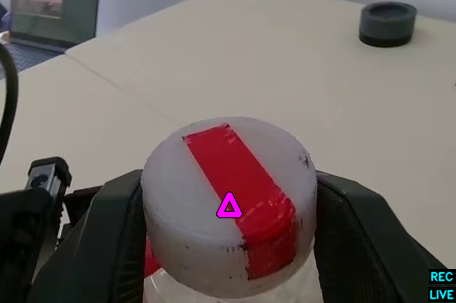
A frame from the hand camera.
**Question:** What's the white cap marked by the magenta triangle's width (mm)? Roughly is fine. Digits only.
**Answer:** 34

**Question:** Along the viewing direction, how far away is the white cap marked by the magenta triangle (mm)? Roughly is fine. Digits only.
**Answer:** 78

